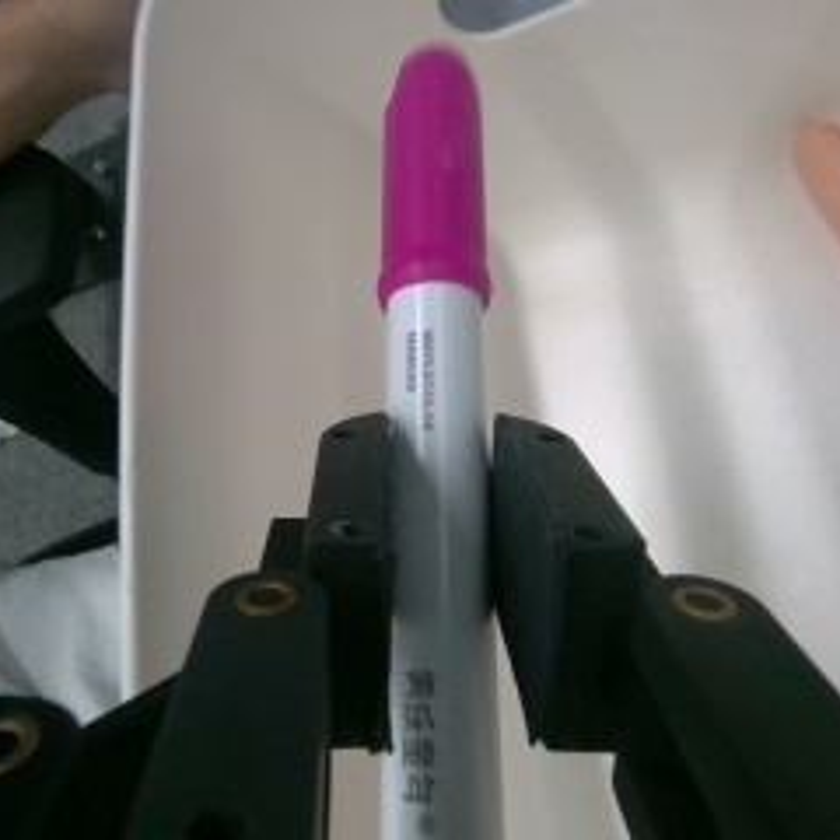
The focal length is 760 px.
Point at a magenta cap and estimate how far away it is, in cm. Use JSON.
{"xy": [432, 120], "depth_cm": 13.3}
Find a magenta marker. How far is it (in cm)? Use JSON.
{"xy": [442, 782], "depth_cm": 8.4}
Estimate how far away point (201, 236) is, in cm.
13.9
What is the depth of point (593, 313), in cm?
23.1
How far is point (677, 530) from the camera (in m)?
0.21
